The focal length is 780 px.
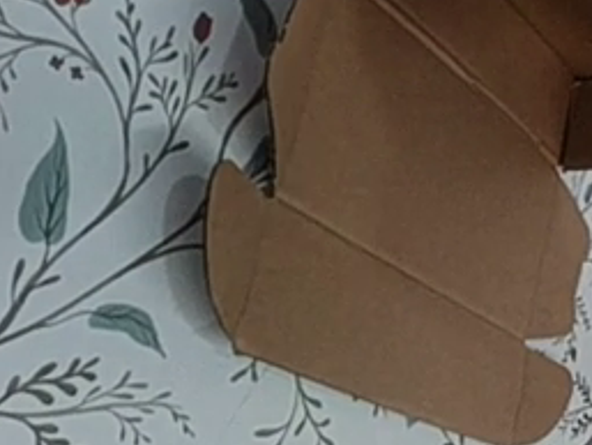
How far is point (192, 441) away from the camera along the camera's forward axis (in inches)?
9.05

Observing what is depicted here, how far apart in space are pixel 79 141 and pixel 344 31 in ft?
0.360

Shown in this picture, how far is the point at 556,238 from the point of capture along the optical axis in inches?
14.79

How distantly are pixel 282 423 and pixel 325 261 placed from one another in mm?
56

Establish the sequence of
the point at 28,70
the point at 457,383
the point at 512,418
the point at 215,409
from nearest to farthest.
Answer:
the point at 28,70
the point at 215,409
the point at 457,383
the point at 512,418

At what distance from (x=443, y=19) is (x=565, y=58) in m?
0.087

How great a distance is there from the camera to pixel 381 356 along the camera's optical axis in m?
0.283

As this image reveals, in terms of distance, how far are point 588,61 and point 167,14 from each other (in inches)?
8.63

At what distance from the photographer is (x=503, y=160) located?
342 millimetres

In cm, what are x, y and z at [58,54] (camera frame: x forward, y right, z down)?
(20.1, -6.4, -4.5)

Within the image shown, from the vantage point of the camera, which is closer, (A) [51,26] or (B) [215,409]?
(A) [51,26]

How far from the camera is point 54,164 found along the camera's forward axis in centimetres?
20.1

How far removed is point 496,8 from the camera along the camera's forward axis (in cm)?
32.1

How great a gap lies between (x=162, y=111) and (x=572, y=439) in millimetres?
297

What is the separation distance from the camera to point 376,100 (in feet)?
0.928

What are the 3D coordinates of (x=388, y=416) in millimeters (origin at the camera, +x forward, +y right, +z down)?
(291, 35, 73)

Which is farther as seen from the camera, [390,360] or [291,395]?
[390,360]

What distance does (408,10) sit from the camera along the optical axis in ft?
0.963

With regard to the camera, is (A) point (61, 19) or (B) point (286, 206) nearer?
(A) point (61, 19)

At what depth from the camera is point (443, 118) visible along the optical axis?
1.022 feet

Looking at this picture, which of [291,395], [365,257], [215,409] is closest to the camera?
[215,409]

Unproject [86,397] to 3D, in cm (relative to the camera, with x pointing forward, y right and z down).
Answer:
(20.7, -5.7, 4.8)

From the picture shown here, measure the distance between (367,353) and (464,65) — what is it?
12.8cm
